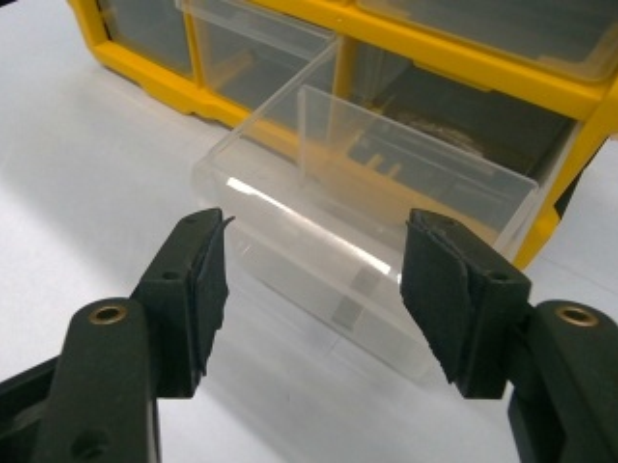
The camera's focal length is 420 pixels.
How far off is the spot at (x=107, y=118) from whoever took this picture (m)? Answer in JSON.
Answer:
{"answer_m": 0.333}
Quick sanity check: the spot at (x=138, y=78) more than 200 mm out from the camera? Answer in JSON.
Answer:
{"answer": true}
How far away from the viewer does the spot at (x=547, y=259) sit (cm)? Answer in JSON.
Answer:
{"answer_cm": 26.8}
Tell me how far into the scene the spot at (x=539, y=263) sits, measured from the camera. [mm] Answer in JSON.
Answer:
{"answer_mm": 266}
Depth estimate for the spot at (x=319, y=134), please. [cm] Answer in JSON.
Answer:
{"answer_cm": 22.0}
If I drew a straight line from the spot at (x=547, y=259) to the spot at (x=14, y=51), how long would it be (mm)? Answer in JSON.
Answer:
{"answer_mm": 489}
